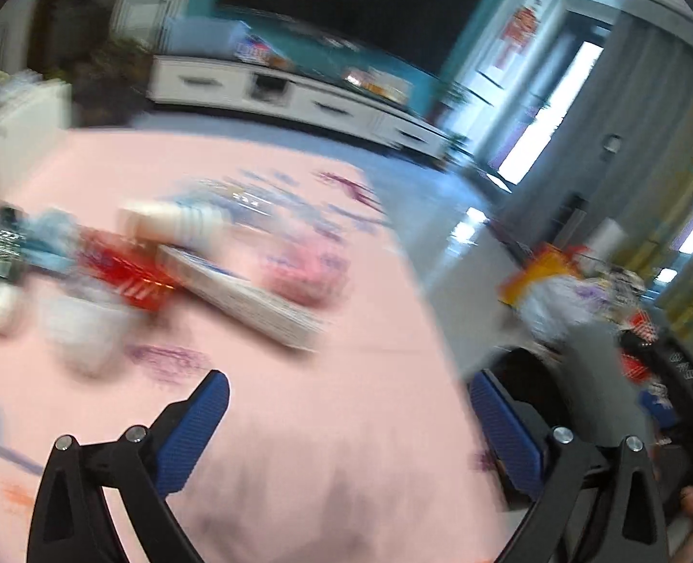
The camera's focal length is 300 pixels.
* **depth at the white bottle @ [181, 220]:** 21.6cm
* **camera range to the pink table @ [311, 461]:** 18.7cm
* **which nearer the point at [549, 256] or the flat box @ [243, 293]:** the flat box @ [243, 293]
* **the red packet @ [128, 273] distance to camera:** 17.0cm
